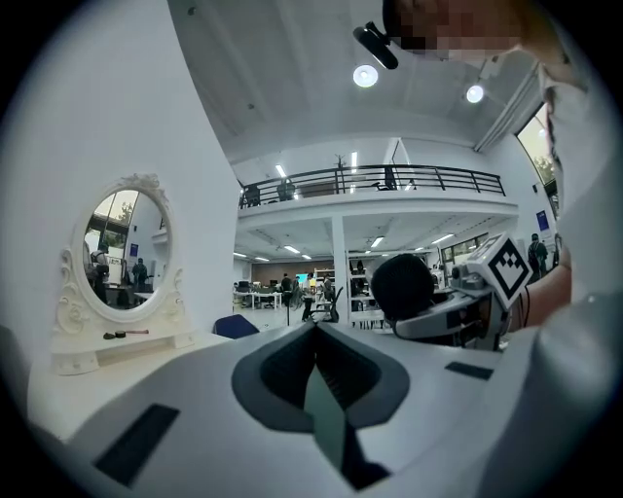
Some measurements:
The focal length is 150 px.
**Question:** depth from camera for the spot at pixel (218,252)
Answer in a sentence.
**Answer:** It's roughly 101 cm from the lens.

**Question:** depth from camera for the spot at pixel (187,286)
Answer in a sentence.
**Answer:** It's roughly 71 cm from the lens.

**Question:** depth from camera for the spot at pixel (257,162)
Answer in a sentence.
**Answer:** It's roughly 427 cm from the lens.

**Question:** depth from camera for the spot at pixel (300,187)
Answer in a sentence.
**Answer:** It's roughly 327 cm from the lens.

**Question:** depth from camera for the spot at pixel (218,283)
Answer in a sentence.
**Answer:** It's roughly 99 cm from the lens.

